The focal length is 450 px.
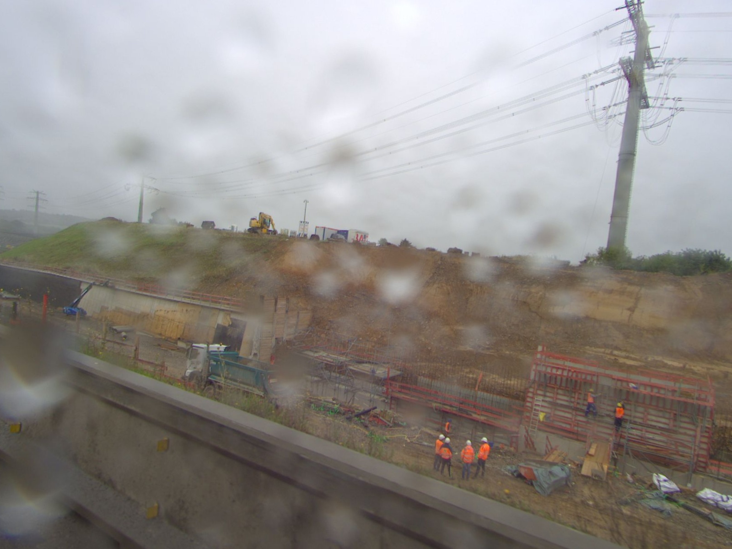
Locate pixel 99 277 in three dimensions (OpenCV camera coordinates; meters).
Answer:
(-46.83, 0.43, 77.71)

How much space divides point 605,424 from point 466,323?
85.2 ft

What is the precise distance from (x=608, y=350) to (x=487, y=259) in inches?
875

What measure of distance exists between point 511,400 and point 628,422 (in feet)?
26.7

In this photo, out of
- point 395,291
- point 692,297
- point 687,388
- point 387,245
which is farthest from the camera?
point 387,245

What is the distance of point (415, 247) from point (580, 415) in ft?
134

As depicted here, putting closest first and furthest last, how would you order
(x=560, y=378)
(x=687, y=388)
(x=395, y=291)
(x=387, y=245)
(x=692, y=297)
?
(x=687, y=388) → (x=560, y=378) → (x=692, y=297) → (x=395, y=291) → (x=387, y=245)

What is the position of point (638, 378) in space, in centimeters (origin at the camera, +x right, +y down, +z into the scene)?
(1798, 664, 3030)

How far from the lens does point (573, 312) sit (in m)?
52.7

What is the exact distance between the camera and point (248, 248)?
227 feet

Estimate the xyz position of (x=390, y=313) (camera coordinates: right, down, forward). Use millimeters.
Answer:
(2951, 4792, 57168)

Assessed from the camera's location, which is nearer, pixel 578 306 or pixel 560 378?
pixel 560 378

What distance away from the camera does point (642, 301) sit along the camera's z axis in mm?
51113

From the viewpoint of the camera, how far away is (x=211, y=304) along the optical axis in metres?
52.6

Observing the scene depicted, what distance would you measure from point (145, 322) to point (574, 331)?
54219mm

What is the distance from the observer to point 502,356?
4632 centimetres

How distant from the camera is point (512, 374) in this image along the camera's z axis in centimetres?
4413

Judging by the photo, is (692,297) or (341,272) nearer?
(692,297)

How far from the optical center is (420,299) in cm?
5786

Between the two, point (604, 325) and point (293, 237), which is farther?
point (293, 237)

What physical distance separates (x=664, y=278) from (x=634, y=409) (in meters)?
31.2

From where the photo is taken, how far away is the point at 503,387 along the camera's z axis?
130 ft

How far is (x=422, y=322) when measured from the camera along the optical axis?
54.4m
